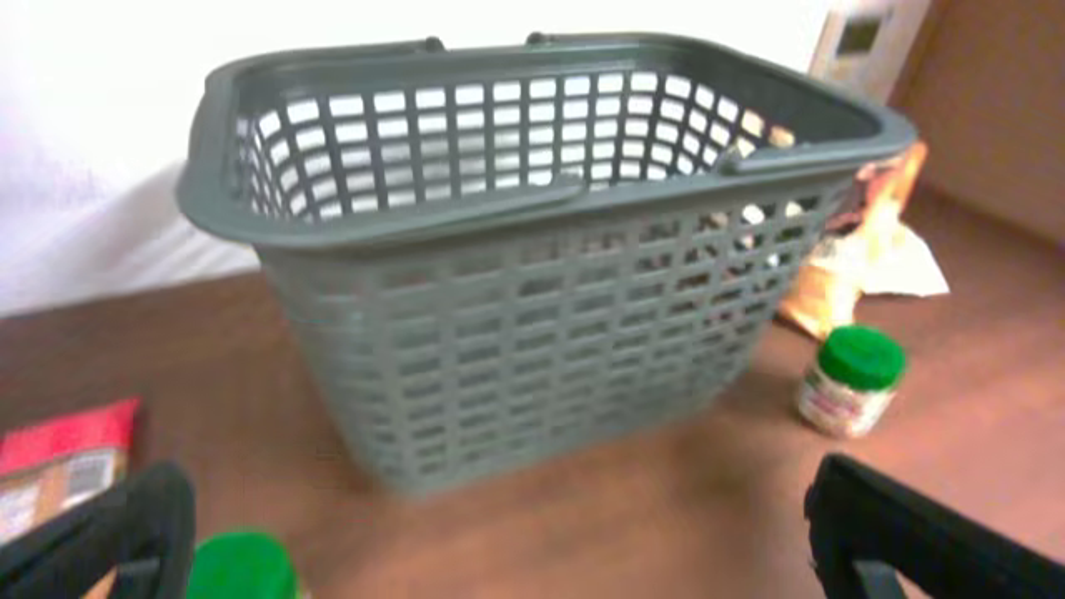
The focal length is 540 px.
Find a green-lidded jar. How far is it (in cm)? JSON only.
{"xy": [856, 373], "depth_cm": 44.7}
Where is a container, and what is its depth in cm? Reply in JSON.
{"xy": [530, 213], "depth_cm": 24.3}
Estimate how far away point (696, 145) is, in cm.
79.8
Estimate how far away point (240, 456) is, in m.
0.45
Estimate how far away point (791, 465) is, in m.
0.47
